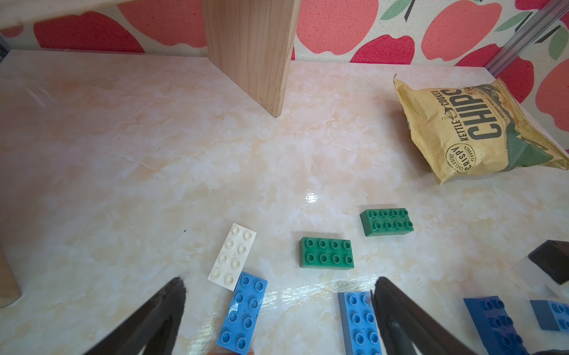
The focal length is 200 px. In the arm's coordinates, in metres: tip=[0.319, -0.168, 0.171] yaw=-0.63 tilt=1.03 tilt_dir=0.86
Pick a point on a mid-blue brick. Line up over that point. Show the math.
Mid-blue brick: at (236, 334)
Spot straight below the gripper: (262, 297)
Gap right in the image ≈ -0.024 m
Gap up in the image ≈ -0.030 m
Image right, in the arm's axes = (cos(yaw), sin(yaw)) = (cos(-0.63), sin(-0.63)) = (0.808, -0.589)
Image up, in the arm's axes = (-sin(yaw), cos(yaw)) = (0.589, 0.808)
Move = gap right × image right + gap up × image up = -0.024 × (0.808, -0.589) + (-0.030) × (0.589, 0.808) = (-0.037, -0.010) m
Target = tip + move = (0.319, -0.168) + (-0.037, -0.010) = (0.282, -0.178) m
Length of the move = √((-0.037)² + (-0.010)²) = 0.038 m
Lined up before the move (within 0.02 m)? 0.038 ≥ 0.02, so no
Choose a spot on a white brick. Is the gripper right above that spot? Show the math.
White brick: at (230, 261)
Spot straight below the gripper: (262, 297)
Gap right in the image ≈ -0.038 m
Gap up in the image ≈ 0.032 m
Image right, in the arm's axes = (cos(yaw), sin(yaw)) = (cos(-0.63), sin(-0.63)) = (0.808, -0.589)
Image up, in the arm's axes = (-sin(yaw), cos(yaw)) = (0.589, 0.808)
Move = gap right × image right + gap up × image up = -0.038 × (0.808, -0.589) + 0.032 × (0.589, 0.808) = (-0.012, 0.048) m
Target = tip + move = (0.319, -0.168) + (-0.012, 0.048) = (0.307, -0.120) m
Length of the move = √((-0.012)² + 0.048²) = 0.049 m
Lined up (within 0.02 m)? 0.049 ≥ 0.02, so no
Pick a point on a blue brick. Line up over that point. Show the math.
Blue brick: at (502, 342)
Spot straight below the gripper: (262, 297)
Gap right in the image ≈ 0.267 m
Gap up in the image ≈ -0.039 m
Image right, in the arm's axes = (cos(yaw), sin(yaw)) = (cos(-0.63), sin(-0.63)) = (0.808, -0.589)
Image up, in the arm's axes = (-sin(yaw), cos(yaw)) = (0.589, 0.808)
Move = gap right × image right + gap up × image up = 0.267 × (0.808, -0.589) + (-0.039) × (0.589, 0.808) = (0.193, -0.189) m
Target = tip + move = (0.319, -0.168) + (0.193, -0.189) = (0.512, -0.357) m
Length of the move = √(0.193² + (-0.189)²) = 0.270 m
Lined up before the move (within 0.02 m)? 0.270 ≥ 0.02, so no
